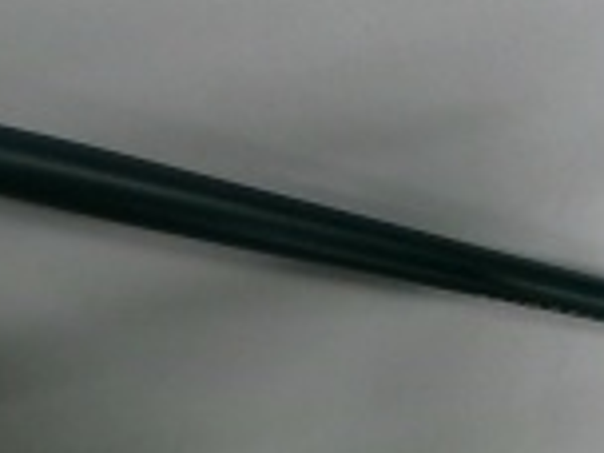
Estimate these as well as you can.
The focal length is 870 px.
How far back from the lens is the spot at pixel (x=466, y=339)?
It's about 11.9 cm away.
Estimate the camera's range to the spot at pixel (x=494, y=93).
The camera is 11.1 cm from the spot at pixel (x=494, y=93).
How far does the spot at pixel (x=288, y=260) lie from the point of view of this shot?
Close to 10.9 cm.
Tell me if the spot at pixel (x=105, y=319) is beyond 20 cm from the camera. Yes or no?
No
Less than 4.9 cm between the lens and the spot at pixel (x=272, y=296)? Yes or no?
No
